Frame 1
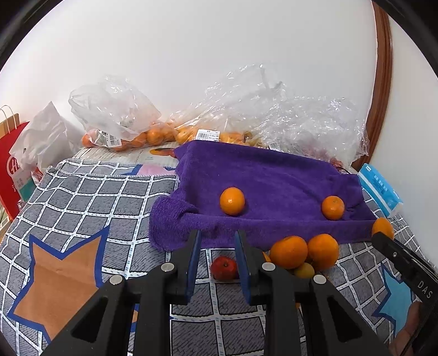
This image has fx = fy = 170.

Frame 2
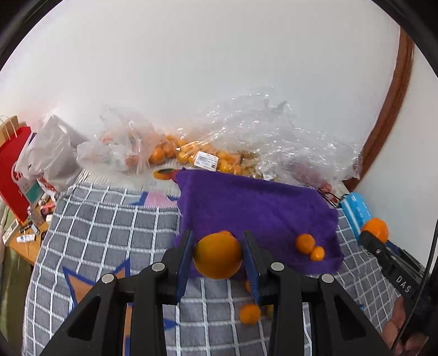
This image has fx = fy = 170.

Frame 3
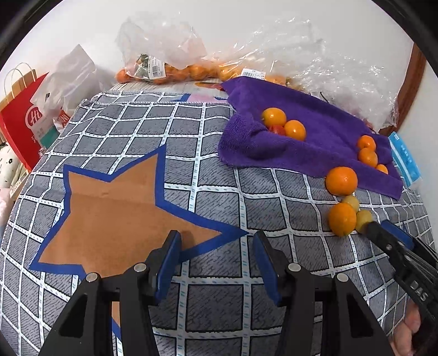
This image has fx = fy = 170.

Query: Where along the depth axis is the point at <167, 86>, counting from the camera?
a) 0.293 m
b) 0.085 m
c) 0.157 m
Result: a)
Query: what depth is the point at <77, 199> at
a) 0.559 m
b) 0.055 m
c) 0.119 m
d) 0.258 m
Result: c)
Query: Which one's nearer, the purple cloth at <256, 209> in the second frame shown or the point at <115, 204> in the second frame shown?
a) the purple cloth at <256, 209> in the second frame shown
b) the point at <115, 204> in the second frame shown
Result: b)
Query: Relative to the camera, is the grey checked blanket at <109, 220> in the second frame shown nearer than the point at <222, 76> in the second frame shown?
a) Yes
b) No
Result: a)
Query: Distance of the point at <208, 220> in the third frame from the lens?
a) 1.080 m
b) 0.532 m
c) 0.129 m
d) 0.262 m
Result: c)
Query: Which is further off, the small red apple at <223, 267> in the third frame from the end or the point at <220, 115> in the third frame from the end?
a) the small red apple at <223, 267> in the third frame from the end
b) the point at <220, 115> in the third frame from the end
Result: b)
